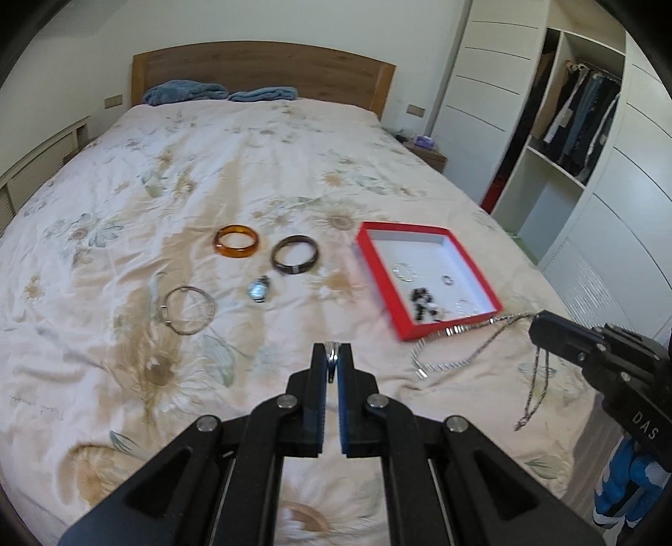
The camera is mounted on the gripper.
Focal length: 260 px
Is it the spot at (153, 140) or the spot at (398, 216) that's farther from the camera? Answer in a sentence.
The spot at (153, 140) sits farther back.
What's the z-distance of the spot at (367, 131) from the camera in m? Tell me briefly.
Maybe 1.185 m.
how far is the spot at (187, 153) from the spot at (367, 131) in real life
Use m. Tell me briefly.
Roughly 0.936 m.
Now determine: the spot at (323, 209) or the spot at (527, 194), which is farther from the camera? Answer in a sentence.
The spot at (527, 194) sits farther back.
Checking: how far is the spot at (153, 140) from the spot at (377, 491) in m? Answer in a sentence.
It's about 1.117 m.
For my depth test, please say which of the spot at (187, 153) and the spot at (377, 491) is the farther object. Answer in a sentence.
It would be the spot at (187, 153).
